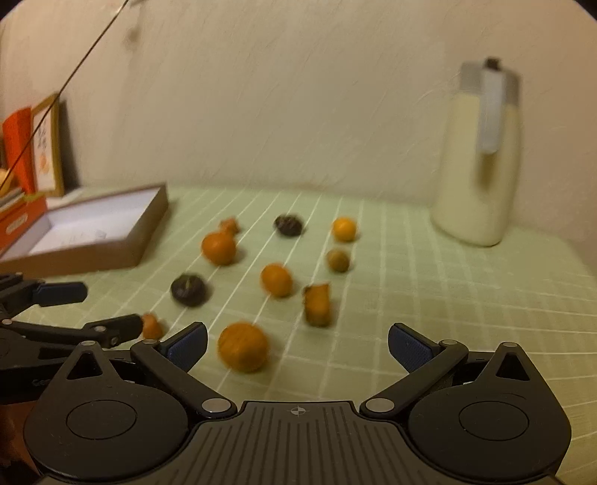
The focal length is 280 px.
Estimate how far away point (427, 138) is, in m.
0.42
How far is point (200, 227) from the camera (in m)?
0.41
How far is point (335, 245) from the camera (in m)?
0.36
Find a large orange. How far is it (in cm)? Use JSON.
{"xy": [243, 348], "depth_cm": 19.6}
